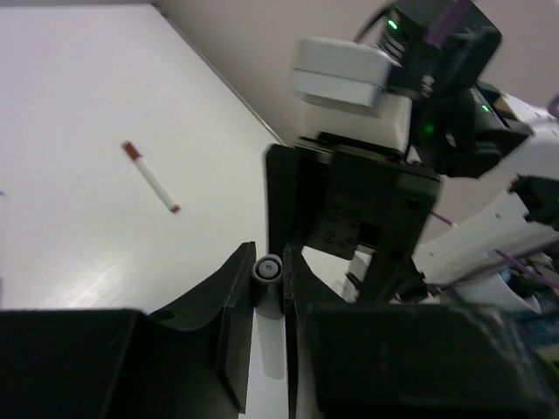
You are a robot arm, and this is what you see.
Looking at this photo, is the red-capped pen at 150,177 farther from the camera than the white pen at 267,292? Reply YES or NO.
YES.
